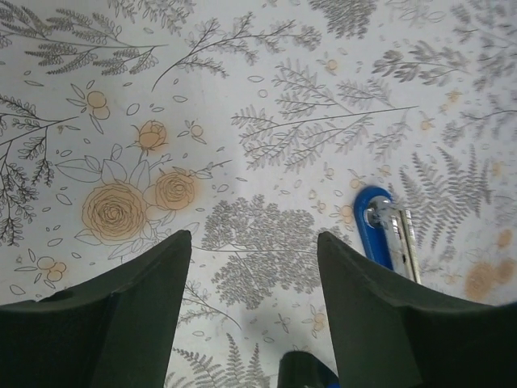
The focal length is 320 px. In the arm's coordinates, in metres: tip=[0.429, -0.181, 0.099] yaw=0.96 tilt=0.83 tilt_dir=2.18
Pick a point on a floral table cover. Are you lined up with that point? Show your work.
Floral table cover: pixel (236, 123)
Spot straight below the gripper: (213, 211)
Offset right in the image ≈ 0.017 m
Offset up in the image ≈ 0.063 m
Image right, in the arm's axes = (cos(yaw), sin(yaw)) = (cos(0.96), sin(0.96)) = (0.574, 0.819)
Image up, in the arm's axes = (-sin(yaw), cos(yaw)) = (-0.819, 0.574)
Move = offset right × image right + offset up × image up = 0.017 × (0.574, 0.819) + 0.063 × (-0.819, 0.574) = (-0.042, 0.050) m
New position = tip + move = (0.429, -0.181) + (-0.042, 0.050) = (0.387, -0.131) m
Length of the move = √((-0.042)² + 0.050²) = 0.065 m
Lined up (within 0.02 m)? 0.065 ≥ 0.02, so no
